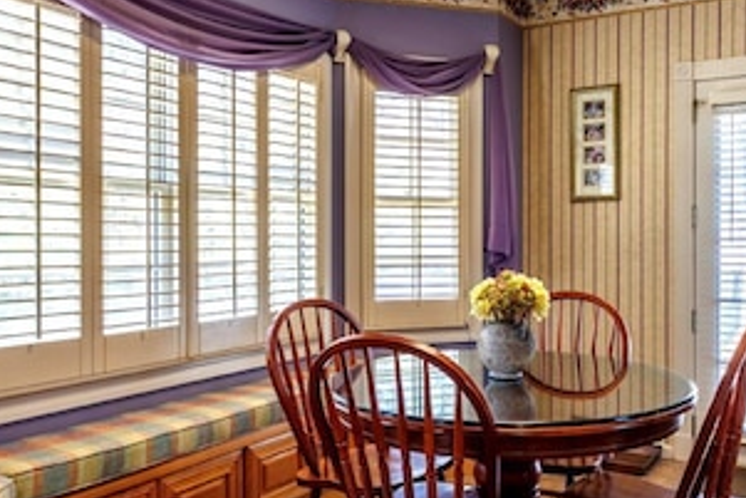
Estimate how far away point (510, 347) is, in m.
2.293
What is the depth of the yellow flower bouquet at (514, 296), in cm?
227.9
